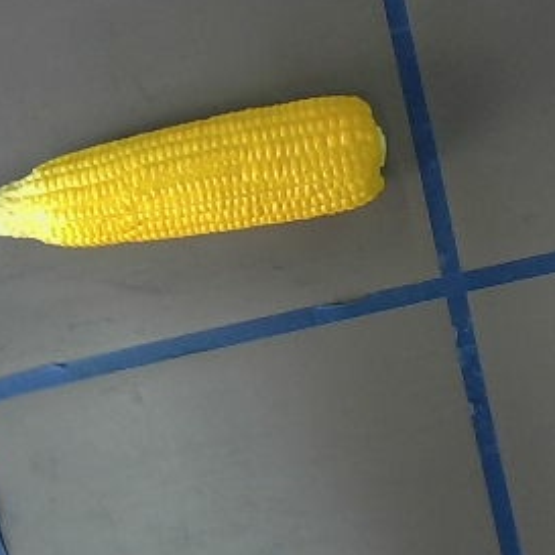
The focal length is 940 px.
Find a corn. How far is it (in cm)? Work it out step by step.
Position in the image: (301, 159)
Endpoints: (167, 128), (187, 234)
Apparent size = sqrt((187 - 167)^2 + (234 - 128)^2) = 108 px
Actual size ≈ 4.6 cm
Depth = focal length * actual size / apparent size = 940 * 4.6 / 108 = 40.0 cm
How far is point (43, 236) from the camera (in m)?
0.41
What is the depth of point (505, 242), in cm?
44.1
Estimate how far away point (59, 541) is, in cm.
44.8
